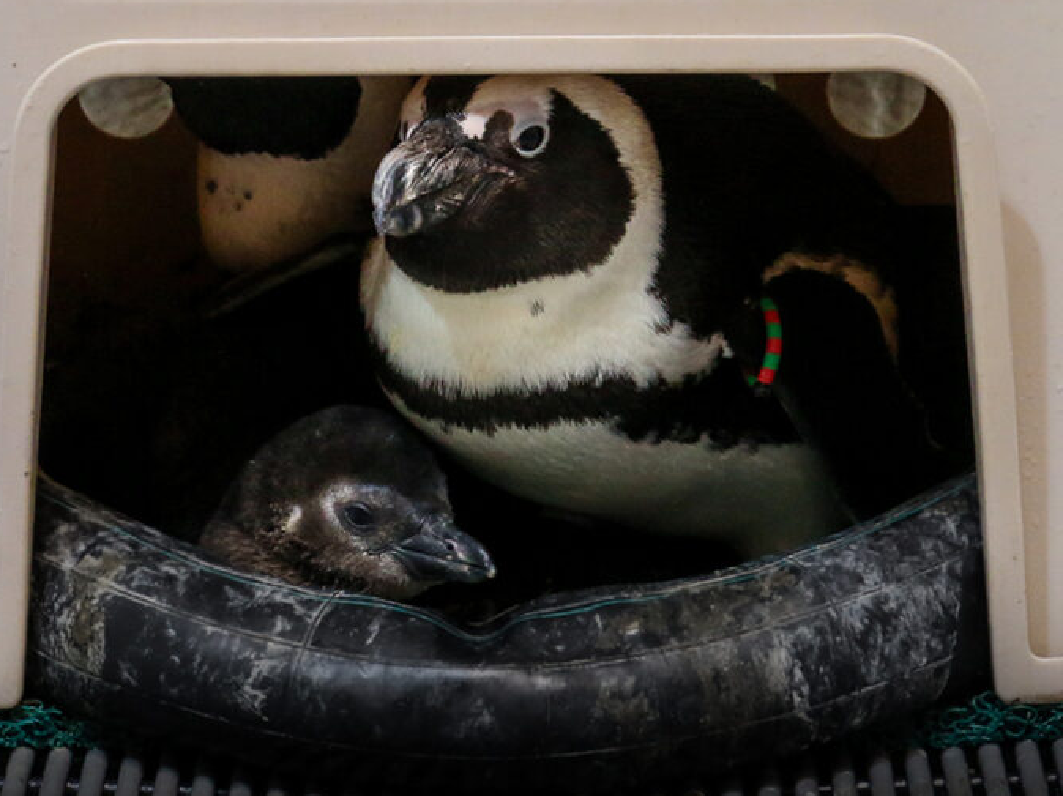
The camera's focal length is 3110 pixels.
How far is the black rubber tube nest from me, looking through this camera? Answer in a sentence.
The black rubber tube nest appears at a camera distance of 1.20 meters.
The adult penguin @ (644, 301) from point (803, 147), distance? Answer in a sentence.
The distance from the adult penguin @ (644, 301) to point (803, 147) is 0.13 meters.
How far off is the adult penguin @ (644, 301) from whoever took this picture? Answer in a sentence.
From where the picture was taken, the adult penguin @ (644, 301) is about 1.32 meters away.
